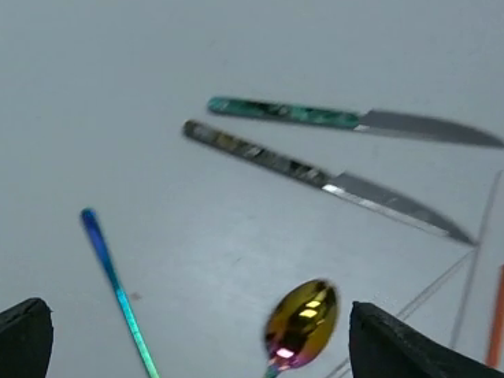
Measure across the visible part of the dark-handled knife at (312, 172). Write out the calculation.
Real size ≈ 22.9 cm
Opposite edges: (186, 122), (469, 234)
Size in the image = sqrt((469 - 186)^2 + (234 - 122)^2) = 304 px
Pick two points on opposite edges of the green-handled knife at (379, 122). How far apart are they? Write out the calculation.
Real size ≈ 22.9 cm
Opposite edges: (210, 101), (499, 137)
Size in the image = sqrt((499 - 210)^2 + (137 - 101)^2) = 291 px
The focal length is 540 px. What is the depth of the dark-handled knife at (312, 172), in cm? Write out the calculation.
Distance from the camera = focal length * real size / size in the image = 540 * 22.9 / 304 = 40.7 cm
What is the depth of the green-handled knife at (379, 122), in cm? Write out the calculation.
Distance from the camera = focal length * real size / size in the image = 540 * 22.9 / 291 = 42.5 cm
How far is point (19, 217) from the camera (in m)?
0.396
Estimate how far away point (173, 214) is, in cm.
39.9
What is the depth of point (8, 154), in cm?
40.7
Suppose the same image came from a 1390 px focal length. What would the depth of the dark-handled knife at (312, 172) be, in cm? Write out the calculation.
Distance from the camera = focal length * real size / size in the image = 1390 * 22.9 / 304 = 104.7 cm
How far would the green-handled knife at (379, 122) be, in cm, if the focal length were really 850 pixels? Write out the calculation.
Distance from the camera = focal length * real size / size in the image = 850 * 22.9 / 291 = 66.9 cm
